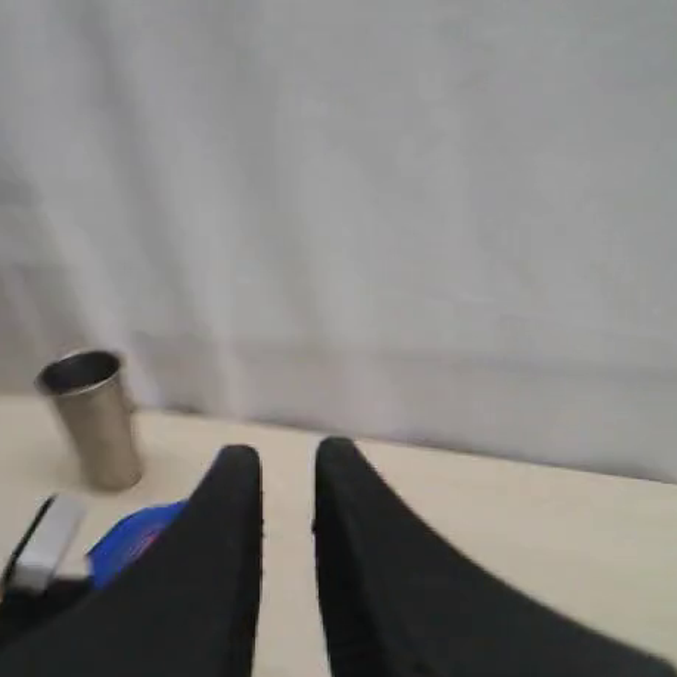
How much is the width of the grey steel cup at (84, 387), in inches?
2.7 inches
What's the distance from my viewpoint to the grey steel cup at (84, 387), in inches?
31.2 inches
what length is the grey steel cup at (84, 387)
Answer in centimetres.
15.6 centimetres
